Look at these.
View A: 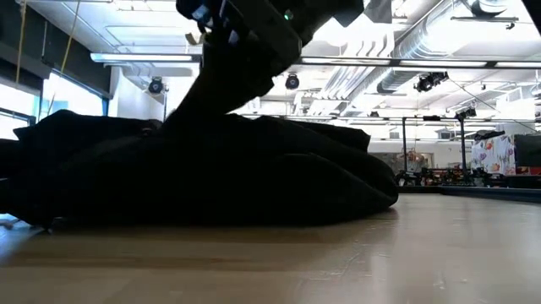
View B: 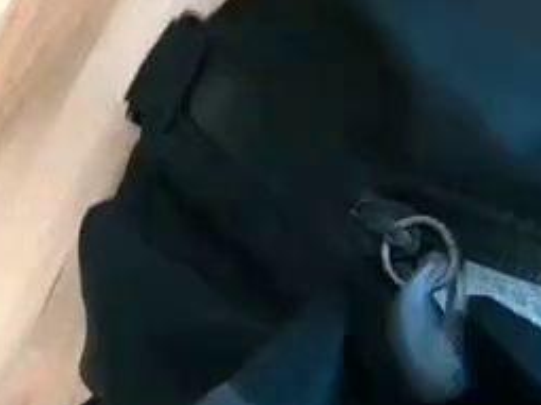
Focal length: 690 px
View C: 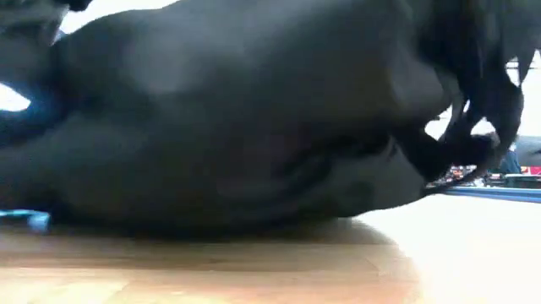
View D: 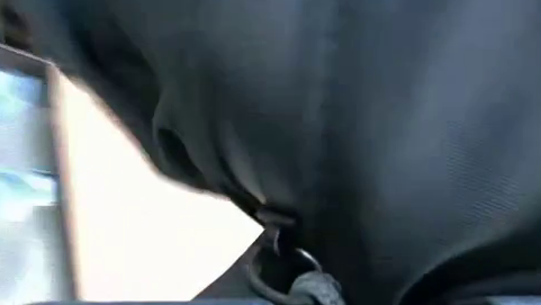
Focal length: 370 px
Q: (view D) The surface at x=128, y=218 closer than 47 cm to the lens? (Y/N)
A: Y
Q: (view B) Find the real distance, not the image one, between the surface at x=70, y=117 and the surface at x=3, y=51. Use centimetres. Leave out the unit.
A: 3.0
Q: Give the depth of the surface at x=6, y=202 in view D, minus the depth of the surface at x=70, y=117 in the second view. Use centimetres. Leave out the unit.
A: 5.1
